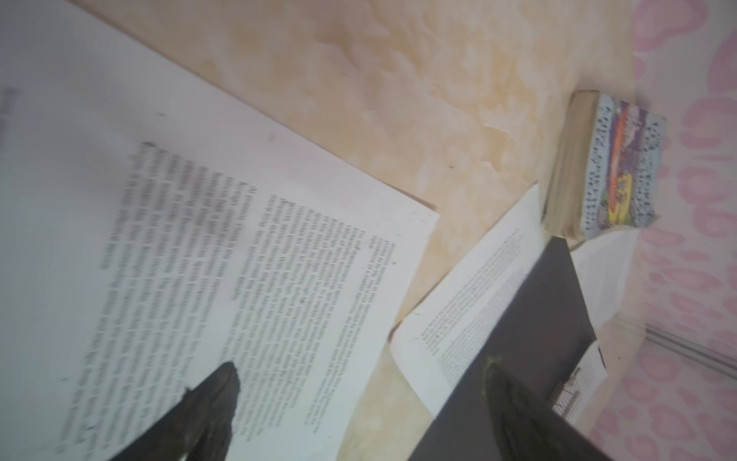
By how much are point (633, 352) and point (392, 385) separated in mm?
822

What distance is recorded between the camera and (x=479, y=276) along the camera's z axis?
24.8 cm

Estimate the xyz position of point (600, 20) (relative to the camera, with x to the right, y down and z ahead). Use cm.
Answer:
(22.5, -18.3, 24.0)

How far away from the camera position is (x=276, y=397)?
0.170 metres

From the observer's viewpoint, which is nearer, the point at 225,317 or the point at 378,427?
the point at 225,317

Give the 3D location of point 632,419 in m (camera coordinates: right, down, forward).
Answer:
(0.697, 0.450, 0.659)

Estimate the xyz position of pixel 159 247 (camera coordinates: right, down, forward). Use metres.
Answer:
(-0.092, 0.007, 0.119)

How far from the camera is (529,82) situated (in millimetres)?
214

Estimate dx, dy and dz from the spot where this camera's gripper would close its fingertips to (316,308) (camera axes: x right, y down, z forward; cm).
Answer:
(-2.8, -0.3, 7.4)

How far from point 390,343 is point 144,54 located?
0.703ft

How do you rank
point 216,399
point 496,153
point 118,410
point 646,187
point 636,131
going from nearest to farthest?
point 216,399 < point 118,410 < point 496,153 < point 636,131 < point 646,187

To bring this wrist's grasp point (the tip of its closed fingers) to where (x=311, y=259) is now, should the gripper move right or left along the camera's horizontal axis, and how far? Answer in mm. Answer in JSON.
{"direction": "left", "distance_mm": 28}

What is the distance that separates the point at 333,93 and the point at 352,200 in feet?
0.187

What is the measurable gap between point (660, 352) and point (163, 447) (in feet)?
3.565

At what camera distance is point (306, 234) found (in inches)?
5.96

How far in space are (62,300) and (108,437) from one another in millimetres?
72

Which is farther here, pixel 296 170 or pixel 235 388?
pixel 296 170

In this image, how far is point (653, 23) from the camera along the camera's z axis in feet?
0.931

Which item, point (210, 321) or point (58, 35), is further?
point (210, 321)

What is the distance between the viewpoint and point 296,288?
0.158 metres

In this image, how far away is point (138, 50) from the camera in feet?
0.326

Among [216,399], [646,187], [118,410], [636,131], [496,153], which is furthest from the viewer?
[646,187]

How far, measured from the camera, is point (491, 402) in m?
0.091

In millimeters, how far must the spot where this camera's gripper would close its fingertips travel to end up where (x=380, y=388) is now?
146

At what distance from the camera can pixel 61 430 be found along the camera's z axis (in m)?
0.118

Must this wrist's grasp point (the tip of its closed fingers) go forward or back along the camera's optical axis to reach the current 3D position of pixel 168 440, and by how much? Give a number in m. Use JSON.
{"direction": "back", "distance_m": 0.032}

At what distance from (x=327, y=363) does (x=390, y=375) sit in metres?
0.067
